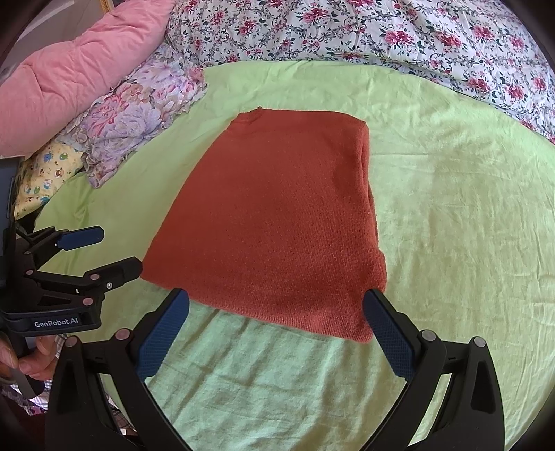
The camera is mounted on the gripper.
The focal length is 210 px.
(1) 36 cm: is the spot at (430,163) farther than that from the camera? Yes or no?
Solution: No
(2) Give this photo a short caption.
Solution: Rust-red cloth spread on a pale green sheet
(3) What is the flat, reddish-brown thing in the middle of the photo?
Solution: It is a piece of cloth laid out flat.
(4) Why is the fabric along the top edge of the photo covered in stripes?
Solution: It isn't striped; it has a flower pattern on a white background.
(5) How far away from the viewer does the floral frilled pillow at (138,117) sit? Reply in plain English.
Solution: It's about 42.8 cm away.
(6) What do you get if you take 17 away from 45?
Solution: Taking 17 away from 45 leaves 28.
